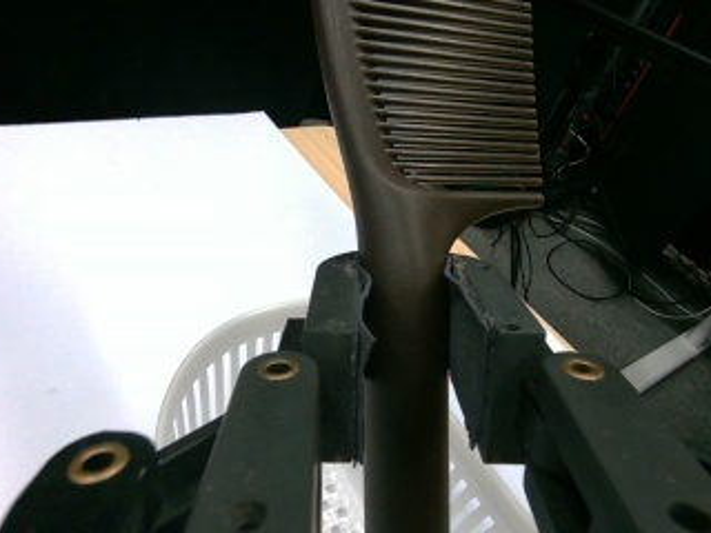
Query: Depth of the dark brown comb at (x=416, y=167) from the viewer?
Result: Approximately 9.7 cm.
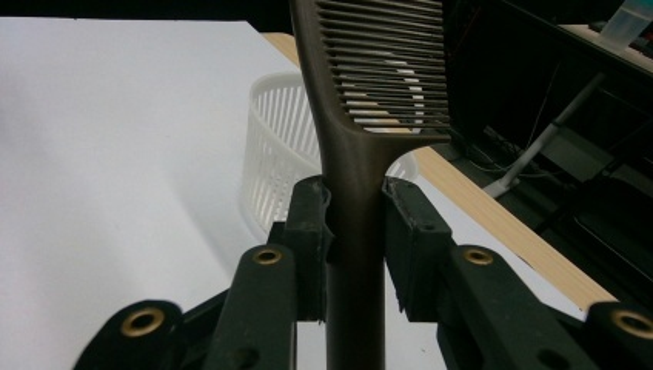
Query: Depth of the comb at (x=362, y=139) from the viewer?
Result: Approximately 9.4 cm.
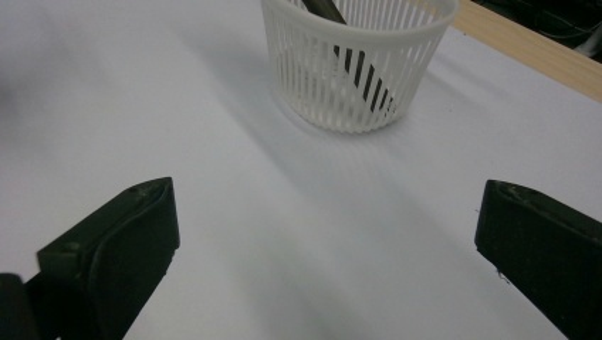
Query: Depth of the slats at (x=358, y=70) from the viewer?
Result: Approximately 19.2 cm.
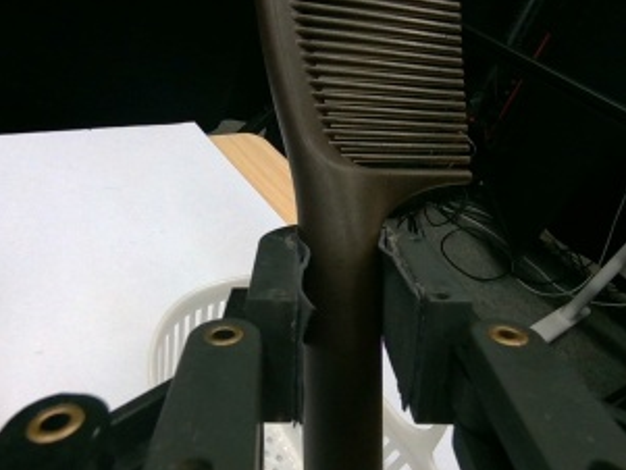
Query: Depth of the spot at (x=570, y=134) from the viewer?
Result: Approximately 142.8 cm.
